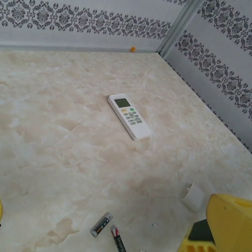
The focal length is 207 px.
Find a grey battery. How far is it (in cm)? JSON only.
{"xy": [101, 224], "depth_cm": 31.4}
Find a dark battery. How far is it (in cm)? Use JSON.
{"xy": [118, 239], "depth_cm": 31.1}
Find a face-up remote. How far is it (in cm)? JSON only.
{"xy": [129, 116], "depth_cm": 48.2}
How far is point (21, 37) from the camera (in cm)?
53.2
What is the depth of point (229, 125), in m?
0.71
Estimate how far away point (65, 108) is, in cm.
44.5
